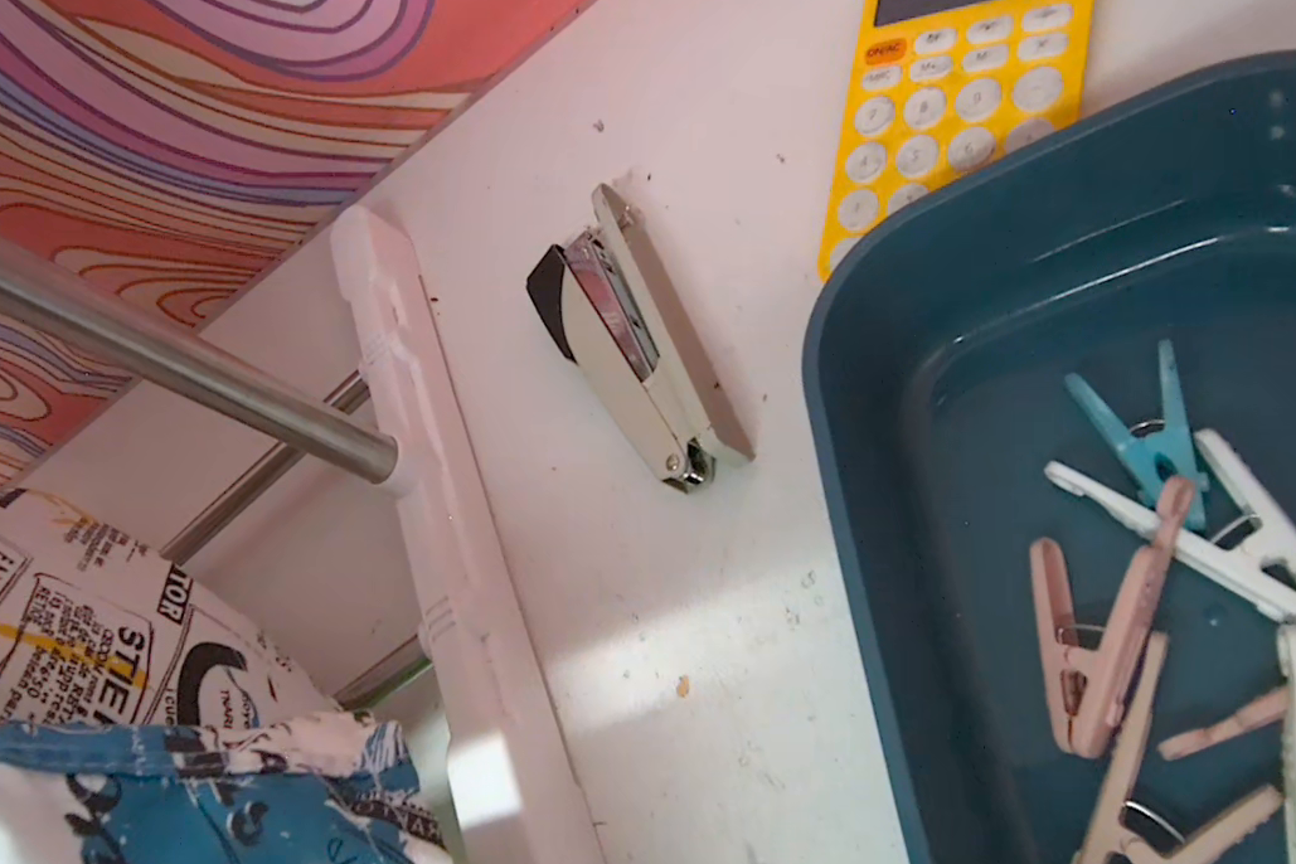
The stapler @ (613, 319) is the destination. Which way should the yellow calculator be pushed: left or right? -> left
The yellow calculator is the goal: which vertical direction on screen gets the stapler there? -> up
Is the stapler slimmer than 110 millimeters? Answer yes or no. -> yes
